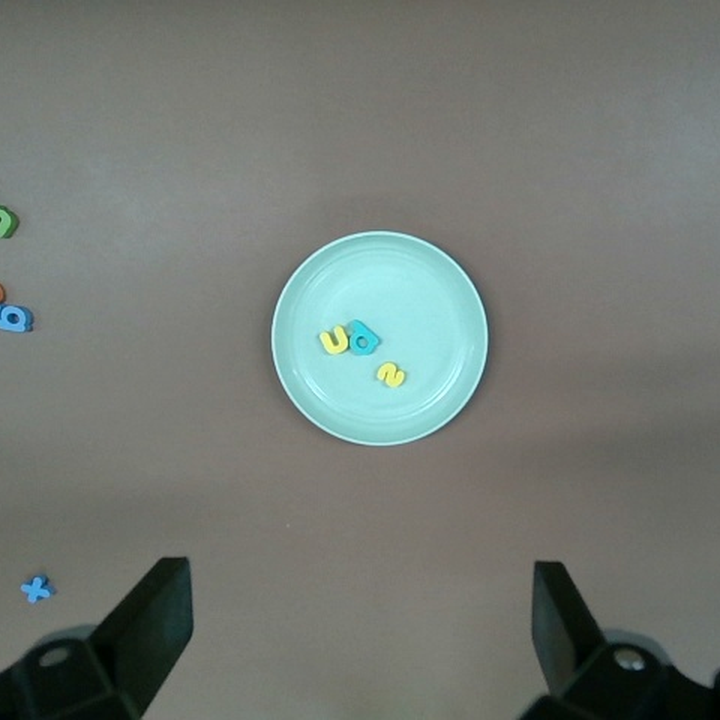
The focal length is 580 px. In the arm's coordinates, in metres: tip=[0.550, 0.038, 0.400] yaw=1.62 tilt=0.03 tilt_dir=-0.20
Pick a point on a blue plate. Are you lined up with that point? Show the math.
Blue plate: pixel (390, 281)
Going straight down, the gripper lands at: (393, 365)
Offset right in the image ≈ -0.001 m
Offset up in the image ≈ 0.079 m
Image right, in the arm's axes = (cos(yaw), sin(yaw)) = (cos(1.62), sin(1.62)) = (-0.049, 0.999)
Image up, in the arm's axes = (-sin(yaw), cos(yaw)) = (-0.999, -0.049)
Move = offset right × image right + offset up × image up = -0.001 × (-0.049, 0.999) + 0.079 × (-0.999, -0.049) = (-0.079, -0.005) m
Target = tip + move = (0.550, 0.038) + (-0.079, -0.005) = (0.471, 0.033) m
Distance to move = √((-0.079)² + (-0.005)²) = 0.079 m
Lined up (within 0.02 m)? 0.079 ≥ 0.02, so no
